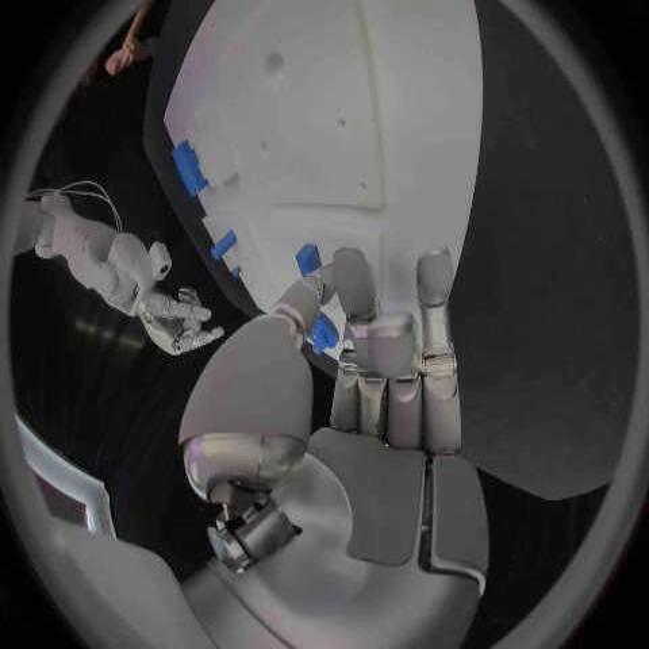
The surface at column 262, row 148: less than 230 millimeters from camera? yes
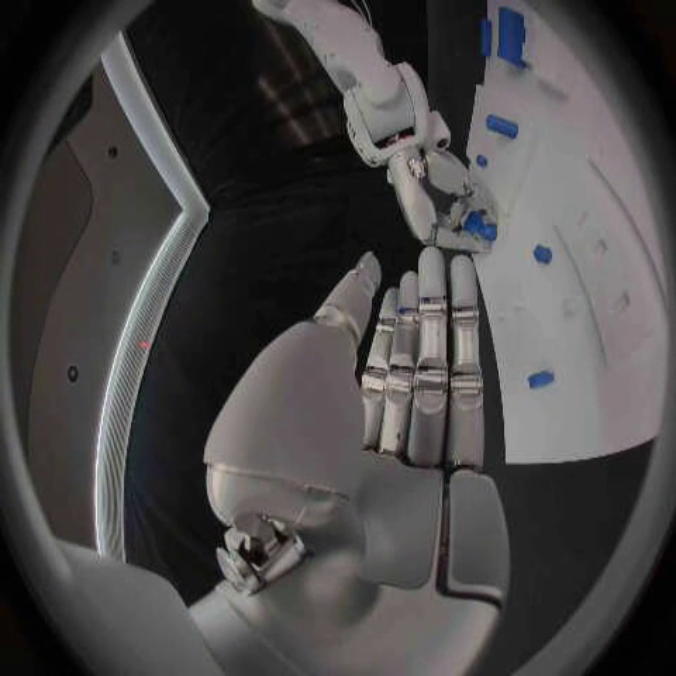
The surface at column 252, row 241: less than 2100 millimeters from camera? yes
